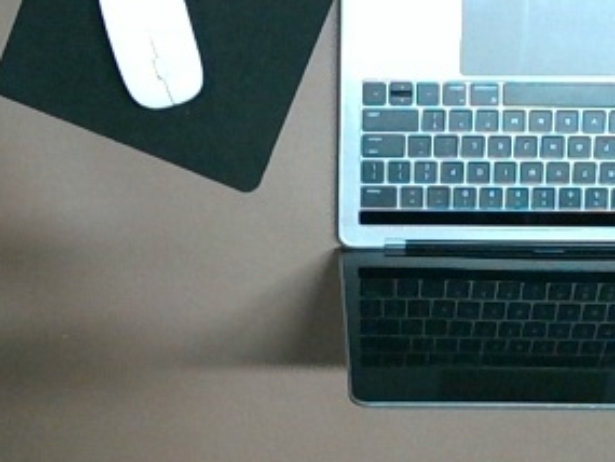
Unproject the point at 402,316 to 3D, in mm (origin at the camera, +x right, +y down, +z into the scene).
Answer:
(57, 51, 510)

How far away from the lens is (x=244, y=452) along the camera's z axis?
25.21 inches

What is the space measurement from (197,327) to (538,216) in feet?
0.85

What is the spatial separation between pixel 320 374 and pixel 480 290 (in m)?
0.15

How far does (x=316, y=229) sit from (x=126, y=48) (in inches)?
7.33

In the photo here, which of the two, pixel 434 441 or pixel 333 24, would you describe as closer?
pixel 333 24

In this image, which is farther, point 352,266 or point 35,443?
point 35,443

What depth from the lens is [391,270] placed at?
57.6cm

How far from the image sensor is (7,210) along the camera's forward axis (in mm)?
607

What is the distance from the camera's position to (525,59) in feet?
1.92

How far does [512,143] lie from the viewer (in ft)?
1.95

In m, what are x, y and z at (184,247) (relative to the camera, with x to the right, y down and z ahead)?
(-0.091, 0.011, 0.613)

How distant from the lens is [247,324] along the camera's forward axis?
62.3 centimetres

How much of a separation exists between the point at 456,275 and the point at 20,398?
0.34 m

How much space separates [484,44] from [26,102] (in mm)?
329

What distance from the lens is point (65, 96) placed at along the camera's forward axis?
1.942ft

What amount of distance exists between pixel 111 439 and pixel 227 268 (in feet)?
0.53

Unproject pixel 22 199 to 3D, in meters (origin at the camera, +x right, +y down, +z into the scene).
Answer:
(-0.209, -0.023, 0.606)

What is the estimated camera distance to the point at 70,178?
60.3 centimetres

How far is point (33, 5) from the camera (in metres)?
0.58
